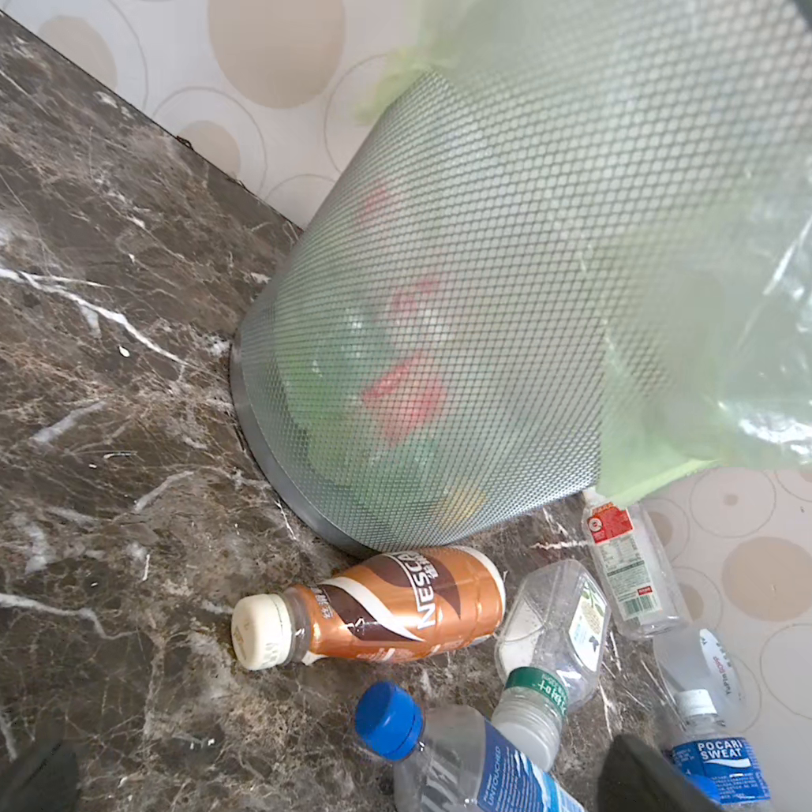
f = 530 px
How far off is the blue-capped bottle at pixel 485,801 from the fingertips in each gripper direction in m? right 0.075 m, then down 0.161 m, then forward 0.098 m
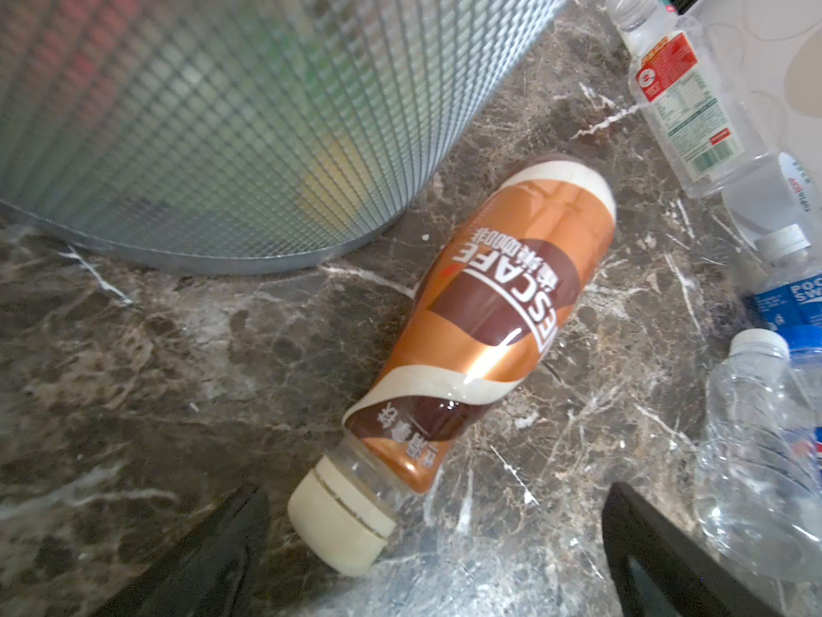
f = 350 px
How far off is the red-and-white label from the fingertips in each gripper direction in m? right 0.216 m, then up 0.104 m, then forward 0.267 m
